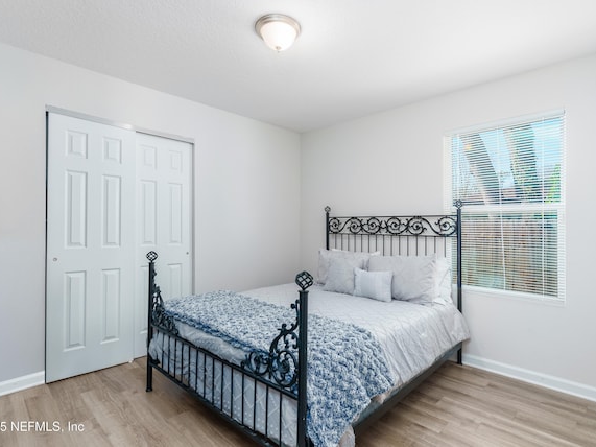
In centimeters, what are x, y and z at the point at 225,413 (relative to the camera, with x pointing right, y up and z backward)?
(-42, -112, -196)

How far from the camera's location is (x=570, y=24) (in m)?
2.13

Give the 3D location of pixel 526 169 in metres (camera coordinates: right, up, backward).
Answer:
(1.97, 0.46, -2.81)

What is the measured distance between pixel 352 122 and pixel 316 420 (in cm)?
338

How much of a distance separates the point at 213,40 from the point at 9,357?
2.81m

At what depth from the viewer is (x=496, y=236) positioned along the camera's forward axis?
117 inches

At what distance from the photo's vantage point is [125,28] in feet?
7.40

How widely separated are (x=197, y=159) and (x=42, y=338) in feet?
6.88

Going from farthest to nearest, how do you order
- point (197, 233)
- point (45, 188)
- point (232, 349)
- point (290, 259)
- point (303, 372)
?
1. point (290, 259)
2. point (197, 233)
3. point (45, 188)
4. point (232, 349)
5. point (303, 372)

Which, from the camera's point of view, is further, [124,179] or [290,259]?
[290,259]

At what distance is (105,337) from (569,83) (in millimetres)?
4445

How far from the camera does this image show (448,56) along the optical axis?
254 cm

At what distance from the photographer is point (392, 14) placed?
2.06m

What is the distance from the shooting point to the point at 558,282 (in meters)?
2.62

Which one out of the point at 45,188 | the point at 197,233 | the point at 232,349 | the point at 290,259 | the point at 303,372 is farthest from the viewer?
the point at 290,259

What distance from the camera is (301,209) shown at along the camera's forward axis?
471 centimetres

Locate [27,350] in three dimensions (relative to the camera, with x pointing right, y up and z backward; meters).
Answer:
(-2.11, -0.99, -2.60)

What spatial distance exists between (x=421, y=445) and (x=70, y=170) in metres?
3.28

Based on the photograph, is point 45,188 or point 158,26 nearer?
point 158,26

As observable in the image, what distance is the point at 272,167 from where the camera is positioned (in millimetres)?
4365

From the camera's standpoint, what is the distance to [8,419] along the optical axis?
7.16ft

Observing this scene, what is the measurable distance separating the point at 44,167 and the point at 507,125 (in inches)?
154

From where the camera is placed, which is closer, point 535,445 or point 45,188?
point 535,445
